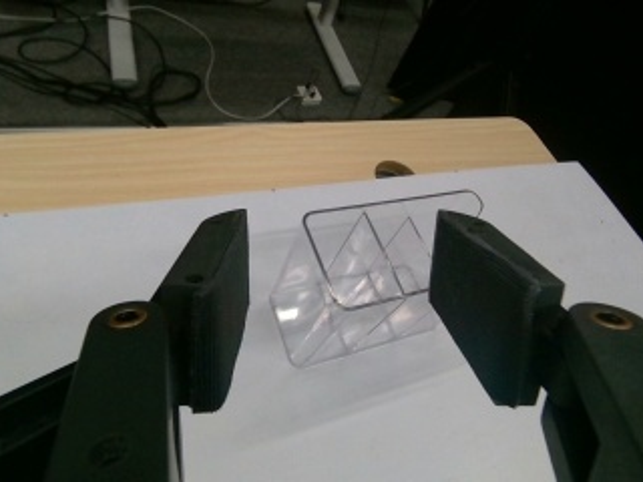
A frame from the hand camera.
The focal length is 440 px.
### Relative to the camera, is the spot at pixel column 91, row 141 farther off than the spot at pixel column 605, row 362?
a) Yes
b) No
a

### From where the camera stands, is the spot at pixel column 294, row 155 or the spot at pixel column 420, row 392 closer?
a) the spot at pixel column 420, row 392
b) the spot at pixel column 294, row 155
a

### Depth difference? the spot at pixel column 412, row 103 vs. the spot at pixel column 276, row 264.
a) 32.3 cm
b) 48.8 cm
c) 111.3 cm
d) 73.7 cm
c

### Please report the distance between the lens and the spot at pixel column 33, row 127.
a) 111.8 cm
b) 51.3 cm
a

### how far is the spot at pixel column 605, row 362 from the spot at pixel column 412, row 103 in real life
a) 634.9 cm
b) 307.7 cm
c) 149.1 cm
c

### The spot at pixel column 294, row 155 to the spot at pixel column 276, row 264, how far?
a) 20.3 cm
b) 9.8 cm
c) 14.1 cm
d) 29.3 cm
c

